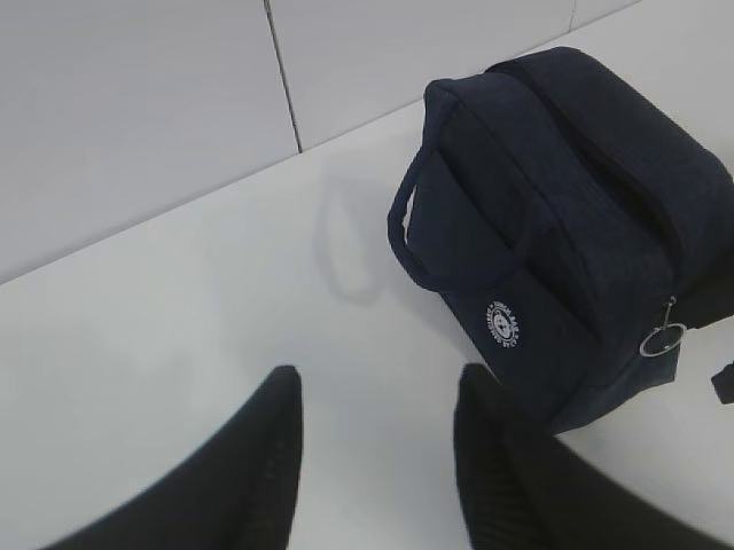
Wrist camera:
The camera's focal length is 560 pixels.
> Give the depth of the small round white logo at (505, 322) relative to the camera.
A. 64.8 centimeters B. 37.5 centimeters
B
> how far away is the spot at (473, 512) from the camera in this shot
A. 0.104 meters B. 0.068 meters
A
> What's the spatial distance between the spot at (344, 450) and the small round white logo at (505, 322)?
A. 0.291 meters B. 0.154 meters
B
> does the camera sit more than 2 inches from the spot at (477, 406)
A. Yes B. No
A
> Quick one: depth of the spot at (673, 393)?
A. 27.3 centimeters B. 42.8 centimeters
B
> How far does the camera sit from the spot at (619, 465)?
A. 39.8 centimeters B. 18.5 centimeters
A
